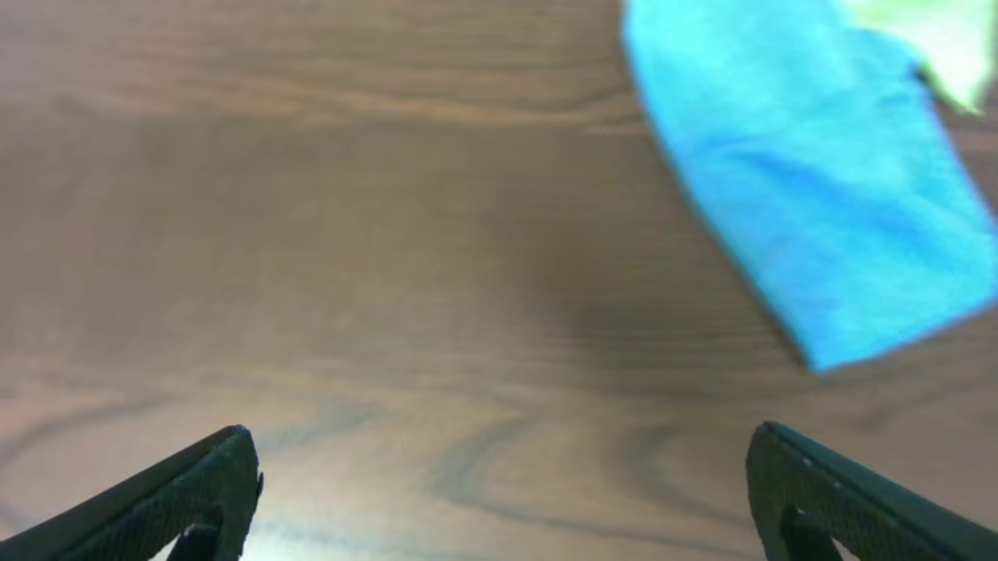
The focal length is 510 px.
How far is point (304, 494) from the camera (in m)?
0.251
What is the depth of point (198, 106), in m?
0.325
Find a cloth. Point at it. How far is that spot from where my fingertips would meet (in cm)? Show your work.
Where the fingertips would meet: pixel (493, 464), depth: about 9.5 cm
Cloth: pixel (802, 134), depth: about 30.5 cm
Forward = object depth - fingertip depth = 30.5 - 9.5 = 21.0 cm
Right of the fingertips: about 18.7 cm
Down from the fingertips: about -12.2 cm
Straight-line distance = sqrt(forward^2 + right^2 + down^2) = sqrt(21.0^2 + 18.7^2 + (-12.2)^2) = 30.7 cm
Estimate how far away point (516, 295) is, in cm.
28.7
